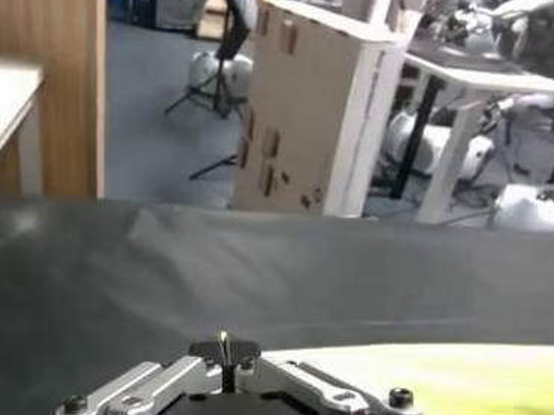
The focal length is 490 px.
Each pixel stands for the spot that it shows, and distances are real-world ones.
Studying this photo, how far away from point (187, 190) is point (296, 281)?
1.952 meters

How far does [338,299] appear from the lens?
1.276 ft

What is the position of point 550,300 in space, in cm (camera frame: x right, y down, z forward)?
(23.0, 8.0, 45.1)

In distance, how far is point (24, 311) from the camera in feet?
0.996

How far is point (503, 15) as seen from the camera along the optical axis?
253.3 cm

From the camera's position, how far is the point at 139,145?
266.7 centimetres

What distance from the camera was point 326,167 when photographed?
1.220 m

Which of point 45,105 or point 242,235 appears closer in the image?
point 242,235

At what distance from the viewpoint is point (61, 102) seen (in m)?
0.909

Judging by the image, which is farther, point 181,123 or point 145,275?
point 181,123

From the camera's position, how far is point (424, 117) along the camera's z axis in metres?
2.417

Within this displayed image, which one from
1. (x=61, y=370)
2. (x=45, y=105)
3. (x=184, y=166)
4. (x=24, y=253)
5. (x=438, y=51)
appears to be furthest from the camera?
(x=184, y=166)

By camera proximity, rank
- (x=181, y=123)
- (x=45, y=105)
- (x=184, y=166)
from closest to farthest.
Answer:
(x=45, y=105)
(x=184, y=166)
(x=181, y=123)

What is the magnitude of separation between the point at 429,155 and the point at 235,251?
2.660m

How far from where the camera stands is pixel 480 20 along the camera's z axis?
8.474ft

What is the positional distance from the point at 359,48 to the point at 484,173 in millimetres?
2404

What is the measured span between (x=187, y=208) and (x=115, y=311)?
16.3 cm

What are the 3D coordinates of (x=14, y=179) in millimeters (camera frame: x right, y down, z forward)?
(-544, -59, 950)

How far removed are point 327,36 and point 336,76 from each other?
0.109 meters

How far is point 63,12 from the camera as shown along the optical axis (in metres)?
0.834

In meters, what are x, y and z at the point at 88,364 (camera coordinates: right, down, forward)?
(-0.113, 0.095, 0.278)

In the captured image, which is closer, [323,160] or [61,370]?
[61,370]

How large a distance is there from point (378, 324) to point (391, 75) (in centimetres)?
85.4
